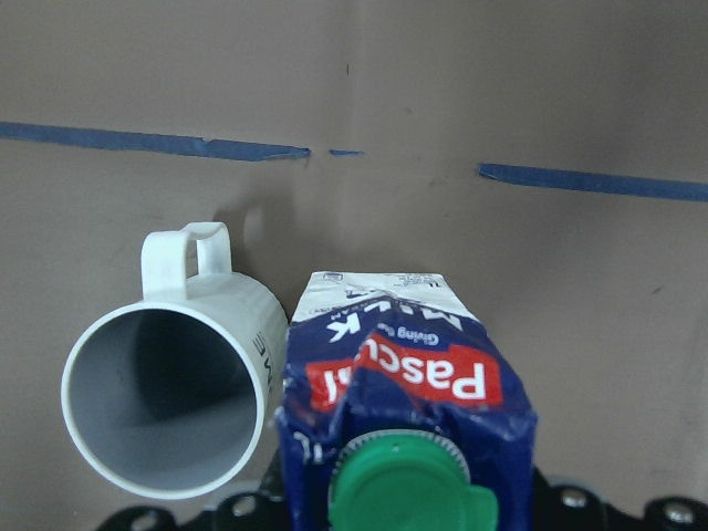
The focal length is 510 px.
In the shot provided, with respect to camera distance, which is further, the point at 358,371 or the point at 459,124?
the point at 459,124

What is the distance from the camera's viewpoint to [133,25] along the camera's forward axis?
266 millimetres

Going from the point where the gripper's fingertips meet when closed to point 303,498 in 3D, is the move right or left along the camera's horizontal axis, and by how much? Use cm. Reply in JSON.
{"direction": "left", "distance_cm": 2.3}

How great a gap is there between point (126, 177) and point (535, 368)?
0.255 metres

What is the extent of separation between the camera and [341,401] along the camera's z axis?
11.3 centimetres

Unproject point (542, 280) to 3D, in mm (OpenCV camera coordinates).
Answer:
(103, 10, 289)

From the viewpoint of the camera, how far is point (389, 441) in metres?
0.106

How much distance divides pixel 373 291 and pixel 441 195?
10.8cm

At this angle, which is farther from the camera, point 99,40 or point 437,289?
point 99,40

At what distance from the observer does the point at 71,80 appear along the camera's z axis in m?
0.270

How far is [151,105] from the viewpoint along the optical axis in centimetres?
27.3

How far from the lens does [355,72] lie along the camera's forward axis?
27.0cm

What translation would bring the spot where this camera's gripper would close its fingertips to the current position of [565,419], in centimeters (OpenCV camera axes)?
(11.1, 3.4, 14.4)

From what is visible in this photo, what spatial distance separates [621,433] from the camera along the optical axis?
0.999 feet

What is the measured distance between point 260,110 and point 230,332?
131mm

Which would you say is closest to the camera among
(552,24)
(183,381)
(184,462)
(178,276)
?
(178,276)

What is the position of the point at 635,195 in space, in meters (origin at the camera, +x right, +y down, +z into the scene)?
(0.151, -0.037, 0.281)

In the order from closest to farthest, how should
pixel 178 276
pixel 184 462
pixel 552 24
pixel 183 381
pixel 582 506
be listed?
pixel 582 506 → pixel 178 276 → pixel 184 462 → pixel 552 24 → pixel 183 381

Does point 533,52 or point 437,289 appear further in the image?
point 533,52

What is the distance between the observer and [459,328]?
0.147 m

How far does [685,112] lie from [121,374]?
1.040 ft

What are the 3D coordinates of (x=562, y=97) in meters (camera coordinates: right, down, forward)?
(0.107, -0.087, 0.272)

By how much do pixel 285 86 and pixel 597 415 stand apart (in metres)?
0.260

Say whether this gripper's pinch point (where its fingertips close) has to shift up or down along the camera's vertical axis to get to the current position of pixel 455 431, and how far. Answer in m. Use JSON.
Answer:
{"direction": "up", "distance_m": 0.023}

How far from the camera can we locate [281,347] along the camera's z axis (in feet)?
0.823

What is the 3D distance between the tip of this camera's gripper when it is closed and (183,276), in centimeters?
10.8

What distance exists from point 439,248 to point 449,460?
0.188 metres
